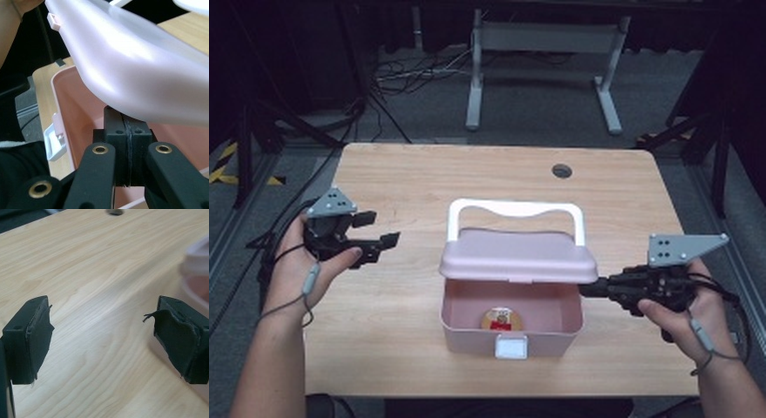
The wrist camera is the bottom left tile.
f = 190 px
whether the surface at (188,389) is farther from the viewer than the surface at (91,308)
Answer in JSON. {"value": false}
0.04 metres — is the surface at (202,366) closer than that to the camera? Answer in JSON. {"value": false}
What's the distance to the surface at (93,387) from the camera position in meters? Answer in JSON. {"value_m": 0.241}
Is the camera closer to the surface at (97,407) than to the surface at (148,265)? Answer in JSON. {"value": true}
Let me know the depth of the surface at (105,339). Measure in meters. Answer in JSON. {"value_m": 0.282}
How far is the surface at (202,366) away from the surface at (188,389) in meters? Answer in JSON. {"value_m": 0.200}
